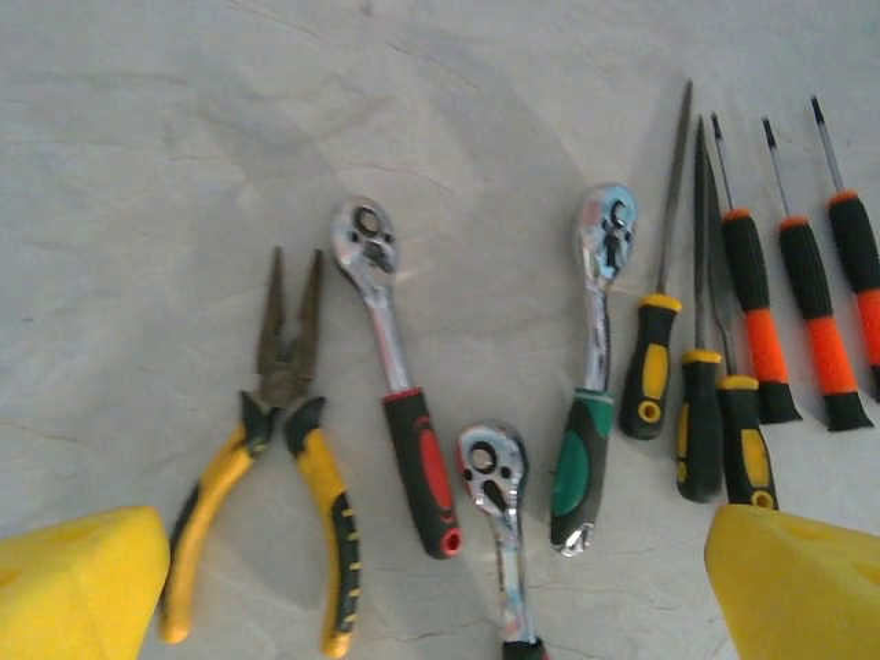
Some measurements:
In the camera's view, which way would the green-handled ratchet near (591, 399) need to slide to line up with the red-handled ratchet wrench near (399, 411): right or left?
left
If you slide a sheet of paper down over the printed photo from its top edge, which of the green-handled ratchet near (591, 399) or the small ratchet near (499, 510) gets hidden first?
the green-handled ratchet
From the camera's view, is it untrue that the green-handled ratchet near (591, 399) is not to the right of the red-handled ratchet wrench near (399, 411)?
yes
